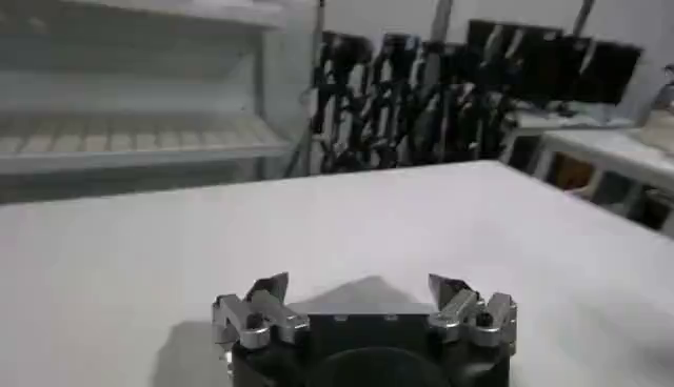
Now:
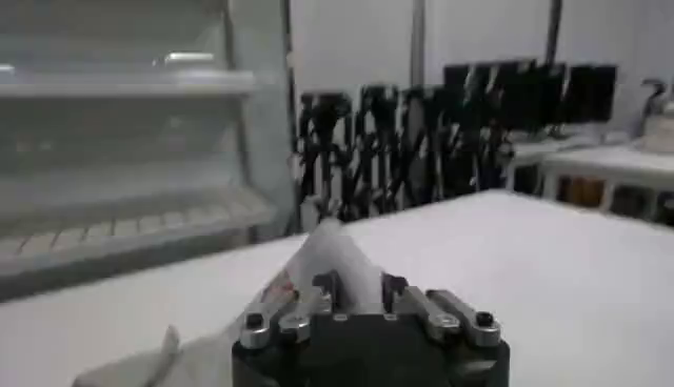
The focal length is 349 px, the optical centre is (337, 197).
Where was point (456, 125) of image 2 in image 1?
[470, 85]
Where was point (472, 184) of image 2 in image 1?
[471, 148]
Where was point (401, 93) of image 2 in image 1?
[421, 45]
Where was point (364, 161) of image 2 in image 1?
[374, 109]
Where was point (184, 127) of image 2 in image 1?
[203, 49]
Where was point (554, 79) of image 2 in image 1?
[577, 52]
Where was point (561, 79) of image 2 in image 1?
[584, 54]
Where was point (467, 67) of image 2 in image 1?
[492, 25]
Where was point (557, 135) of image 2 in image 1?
[564, 111]
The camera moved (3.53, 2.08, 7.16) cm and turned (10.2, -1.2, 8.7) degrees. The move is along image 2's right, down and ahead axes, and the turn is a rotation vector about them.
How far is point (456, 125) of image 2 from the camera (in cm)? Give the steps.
In image 1: (470, 85)
Lens distortion: small
With the camera's turn undone = (470, 85) rotated by (-10.2, 1.2, -8.7) degrees = (459, 131)
Shift in y = 131 - 125 = 6 px, too small to triangulate
Estimated depth ≈ 148.5 cm
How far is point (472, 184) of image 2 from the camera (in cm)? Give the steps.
In image 1: (471, 148)
Lens distortion: small
With the camera's turn undone = (471, 148) rotated by (-10.2, 1.2, -8.7) degrees = (473, 190)
Shift in y = 190 - 184 = 6 px, too small to triangulate
Estimated depth ≈ 143.1 cm
